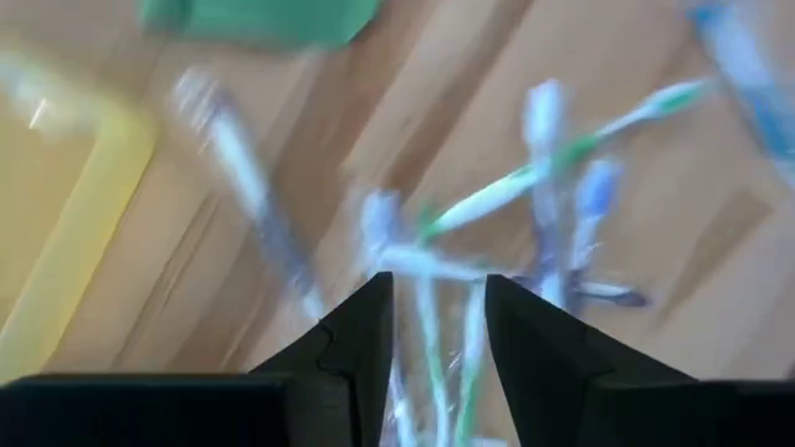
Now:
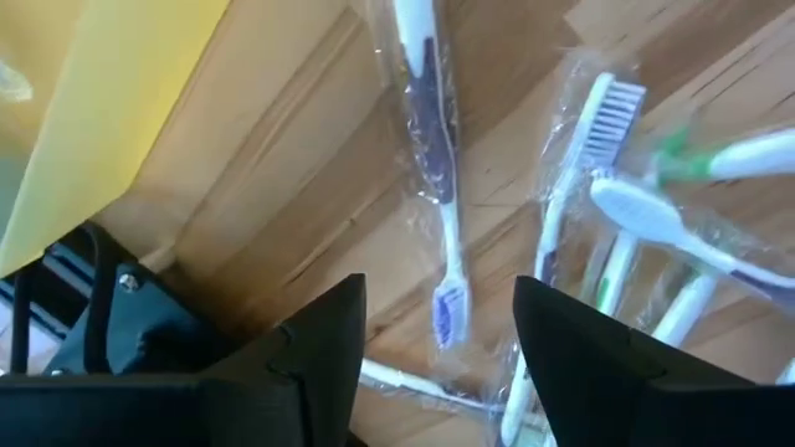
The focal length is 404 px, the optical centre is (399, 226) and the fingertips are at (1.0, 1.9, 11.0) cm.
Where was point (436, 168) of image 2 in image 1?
[294, 273]
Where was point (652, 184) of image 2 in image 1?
[420, 244]
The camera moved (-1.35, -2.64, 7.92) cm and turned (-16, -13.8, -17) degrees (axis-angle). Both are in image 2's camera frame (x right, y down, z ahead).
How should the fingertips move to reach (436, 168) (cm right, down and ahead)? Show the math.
Match in image 1: (294, 273)
Lens distortion: small
Corrected for the turn = (294, 273) rotated by (16, 13.8, 17) degrees = (400, 143)
Shift in x = 400 - 436 = -36 px
Pixels from centre = 400 - 399 = 1 px
Depth = (focal length * move right - pixels from centre * move ahead) / shift = (404 * (-1.35) - 1 * 7.92) / (-36) = (-545.4 - 7.92) / (-36) = -553.32 / (-36) = 15.4 cm
Right of the camera = (x - centre x) * depth / focal length = (436 - 399) * 15.4 / 404 = 1.4 cm
Down from the camera = (y - centre y) * depth / focal length = (168 - 226) * 15.4 / 404 = -2.2 cm
Offset = (right, down, depth) - fingertips = (1.4, -2.2, 15.4) - (1.0, 1.9, 11.0) = (0.4, -4.1, 4.4) cm
Between the fingers? no
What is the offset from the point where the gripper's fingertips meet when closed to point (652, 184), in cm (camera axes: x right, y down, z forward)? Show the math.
Match in image 1: (420, 244)
Lens distortion: small
Corrected for the turn = (420, 244) rotated by (16, 13.8, 17) degrees = (533, 150)
Shift in x = 533 - 652 = -119 px
Pixels from centre = 533 - 399 = 134 px
Depth = (focal length * move right - pixels from centre * move ahead) / shift = (404 * (-1.35) - 134 * 7.92) / (-119) = (-545.4 - 1061.28) / (-119) = -1606.68 / (-119) = 13.5 cm
Right of the camera = (x - centre x) * depth / focal length = (652 - 399) * 13.5 / 404 = 8.5 cm
Down from the camera = (y - centre y) * depth / focal length = (184 - 226) * 13.5 / 404 = -1.4 cm
Offset = (right, down, depth) - fingertips = (8.5, -1.4, 13.5) - (1.0, 1.9, 11.0) = (7.5, -3.3, 2.5) cm
Between the fingers? no
